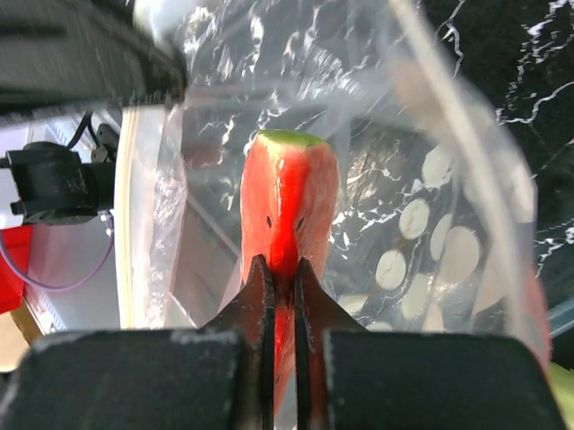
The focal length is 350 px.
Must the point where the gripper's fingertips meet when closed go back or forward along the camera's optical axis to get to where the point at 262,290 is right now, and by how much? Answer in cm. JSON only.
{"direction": "back", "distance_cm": 4.5}

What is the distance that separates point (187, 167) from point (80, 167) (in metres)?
0.117

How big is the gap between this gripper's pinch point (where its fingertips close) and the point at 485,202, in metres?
0.181

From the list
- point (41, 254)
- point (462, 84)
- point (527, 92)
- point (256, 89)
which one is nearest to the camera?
point (527, 92)

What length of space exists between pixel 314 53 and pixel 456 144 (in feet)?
0.479

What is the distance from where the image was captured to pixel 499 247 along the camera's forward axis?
10.00 inches

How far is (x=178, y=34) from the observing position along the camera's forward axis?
15.67 inches

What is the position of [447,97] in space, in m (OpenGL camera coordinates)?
(0.116, 0.090, -0.256)

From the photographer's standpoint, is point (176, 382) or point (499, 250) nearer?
point (176, 382)

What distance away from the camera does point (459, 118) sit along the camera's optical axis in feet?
0.835

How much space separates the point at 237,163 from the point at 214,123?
0.177 ft

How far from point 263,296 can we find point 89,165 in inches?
16.03

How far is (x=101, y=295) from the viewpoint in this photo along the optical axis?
23.51 inches

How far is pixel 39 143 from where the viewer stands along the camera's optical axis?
1.246 feet

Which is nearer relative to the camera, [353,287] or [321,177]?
[321,177]

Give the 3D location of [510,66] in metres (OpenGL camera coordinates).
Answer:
(0.147, 0.102, -0.232)

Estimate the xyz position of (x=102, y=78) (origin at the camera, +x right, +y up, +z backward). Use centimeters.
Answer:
(-5.6, 4.2, -10.4)

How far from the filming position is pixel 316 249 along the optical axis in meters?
0.141

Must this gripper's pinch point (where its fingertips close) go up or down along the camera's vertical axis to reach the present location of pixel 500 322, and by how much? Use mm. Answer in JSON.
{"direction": "down", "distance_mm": 58}

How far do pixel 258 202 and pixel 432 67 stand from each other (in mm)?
207

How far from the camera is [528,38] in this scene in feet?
0.737

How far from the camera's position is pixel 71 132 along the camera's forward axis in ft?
1.859

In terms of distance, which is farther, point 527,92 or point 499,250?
point 499,250

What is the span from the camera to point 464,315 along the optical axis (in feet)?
0.905

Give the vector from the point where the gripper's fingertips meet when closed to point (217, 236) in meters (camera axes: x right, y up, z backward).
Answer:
(-0.085, -0.001, -0.266)

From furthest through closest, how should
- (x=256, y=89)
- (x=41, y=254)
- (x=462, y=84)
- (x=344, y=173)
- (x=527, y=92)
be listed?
(x=41, y=254) > (x=256, y=89) > (x=344, y=173) > (x=462, y=84) > (x=527, y=92)
